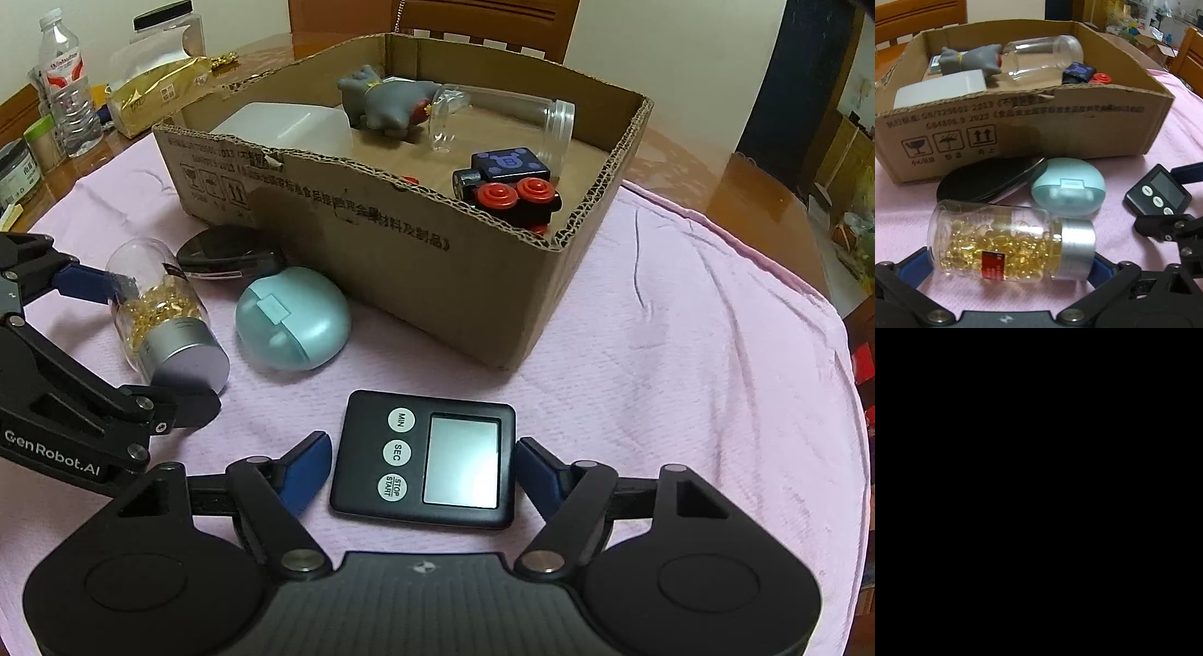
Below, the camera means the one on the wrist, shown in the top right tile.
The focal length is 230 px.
Determine whether the capsule bottle @ (1009, 244) is narrower than 3 cm. Reply YES or NO. Answer: NO
What's the range from the camera to the capsule bottle @ (1009, 244)? Round it. Answer: 11 cm
